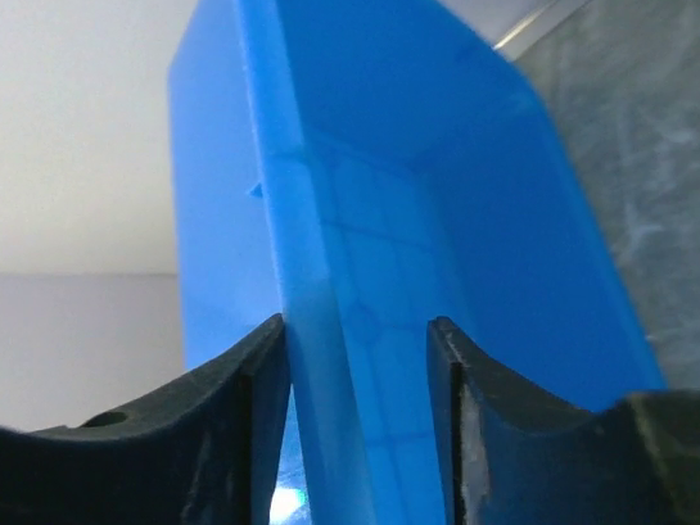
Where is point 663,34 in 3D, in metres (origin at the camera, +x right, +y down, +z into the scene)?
(0.224, -0.164, 0.344)

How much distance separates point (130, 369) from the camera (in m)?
0.970

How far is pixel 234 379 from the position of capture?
0.310 feet

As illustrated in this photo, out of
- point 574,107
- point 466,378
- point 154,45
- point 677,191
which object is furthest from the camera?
point 154,45

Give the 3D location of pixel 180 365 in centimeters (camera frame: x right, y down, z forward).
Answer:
(-33.3, 20.3, 101.6)

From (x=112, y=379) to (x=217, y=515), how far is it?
3.212 feet

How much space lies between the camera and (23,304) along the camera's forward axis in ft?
3.005

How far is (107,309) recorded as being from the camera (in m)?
0.980

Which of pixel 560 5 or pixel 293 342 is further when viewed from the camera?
pixel 560 5

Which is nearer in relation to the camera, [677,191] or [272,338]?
[272,338]

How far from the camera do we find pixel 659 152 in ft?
1.125

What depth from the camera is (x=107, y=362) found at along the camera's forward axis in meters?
0.954

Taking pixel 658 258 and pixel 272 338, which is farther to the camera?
pixel 658 258

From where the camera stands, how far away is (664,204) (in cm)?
33.8

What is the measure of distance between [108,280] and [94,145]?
0.483m

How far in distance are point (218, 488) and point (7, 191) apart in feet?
2.382

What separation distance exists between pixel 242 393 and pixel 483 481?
46 millimetres

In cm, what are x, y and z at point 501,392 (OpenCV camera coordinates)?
(2.6, 2.3, 8.6)

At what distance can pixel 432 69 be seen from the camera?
31.7 centimetres

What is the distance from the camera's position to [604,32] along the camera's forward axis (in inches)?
15.12

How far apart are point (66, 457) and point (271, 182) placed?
123mm

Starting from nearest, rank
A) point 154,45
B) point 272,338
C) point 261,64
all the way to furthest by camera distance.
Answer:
1. point 272,338
2. point 261,64
3. point 154,45

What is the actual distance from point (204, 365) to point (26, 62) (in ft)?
1.531
